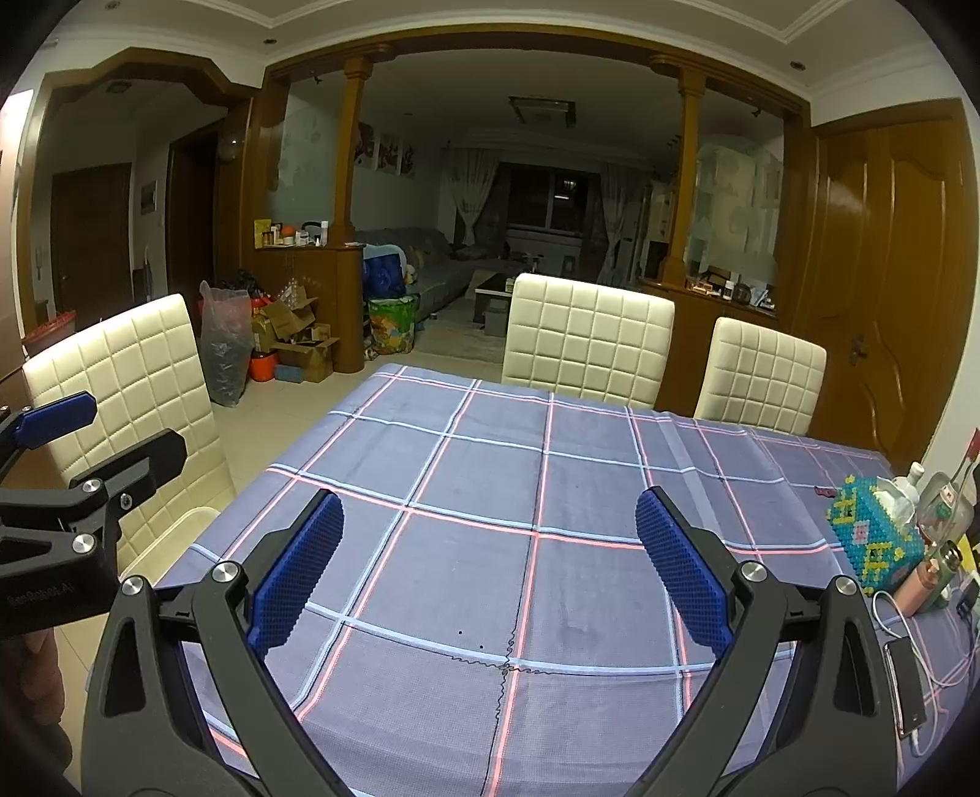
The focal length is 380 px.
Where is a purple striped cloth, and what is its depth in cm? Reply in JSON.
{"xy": [491, 634], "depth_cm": 28.8}
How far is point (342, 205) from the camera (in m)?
2.084
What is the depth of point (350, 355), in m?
2.476
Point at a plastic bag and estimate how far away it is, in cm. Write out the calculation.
Location: (392, 316)
Edges: (392, 298), (398, 353)
Size in pixels = √((398 − 392)² + (353 − 298)²) = 55 px
Actual size ≈ 42.4 cm
Depth = focal length × actual size / size in pixels = 380 × 42.4 / 55 = 292.9 cm
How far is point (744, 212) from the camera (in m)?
1.781
